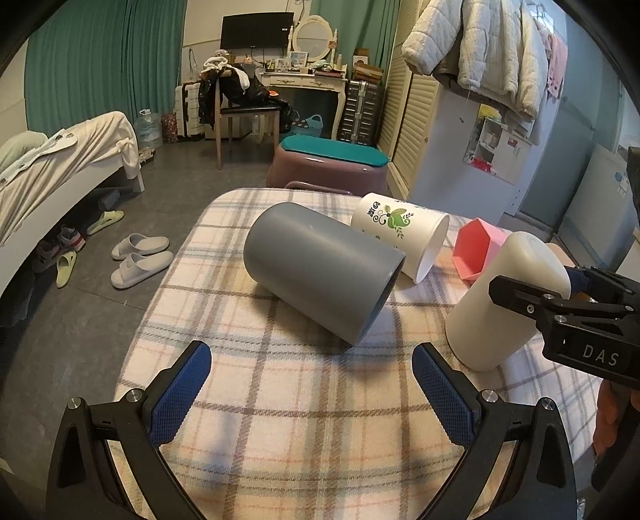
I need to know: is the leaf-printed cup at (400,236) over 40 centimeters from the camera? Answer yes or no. no
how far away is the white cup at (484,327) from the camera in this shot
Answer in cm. 14.0 centimeters
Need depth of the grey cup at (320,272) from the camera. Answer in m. 0.141 meters
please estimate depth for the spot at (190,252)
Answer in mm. 223 millimeters
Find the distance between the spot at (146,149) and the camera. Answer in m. 1.744 meters
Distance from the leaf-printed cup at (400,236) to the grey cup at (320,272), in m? 0.093 meters
